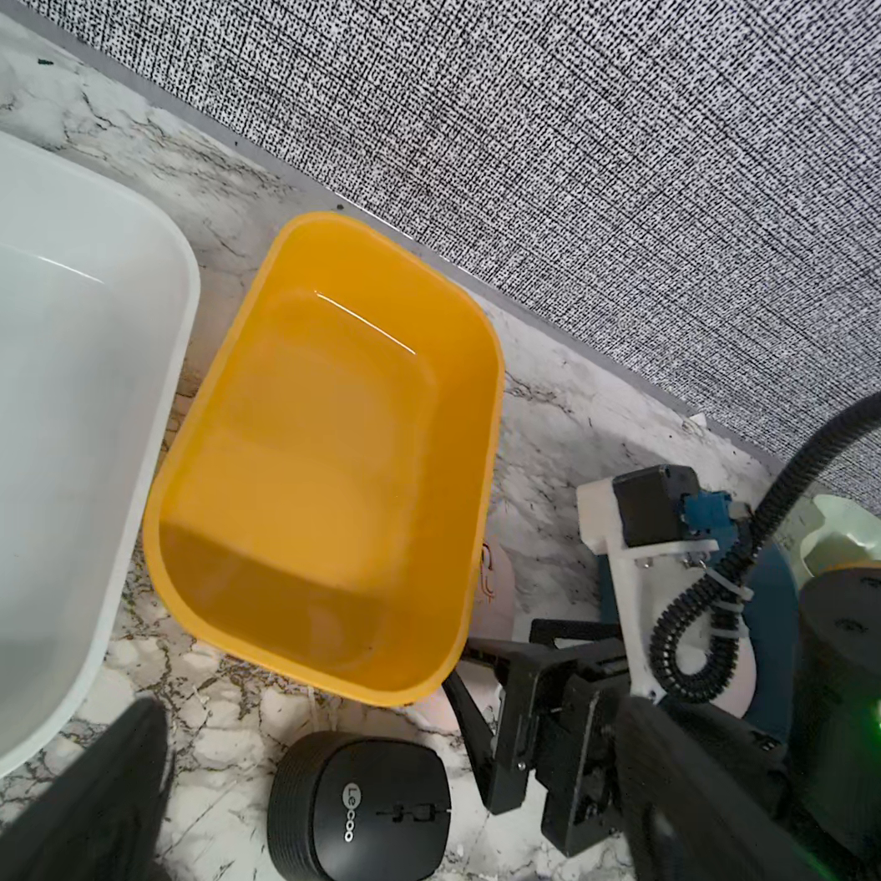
For the black mouse versus the yellow tub at <316, 506> in the camera frame, the vertical direction is down.
Looking at the gripper, you'd find the yellow tub at <316, 506> off to the left in this shot.
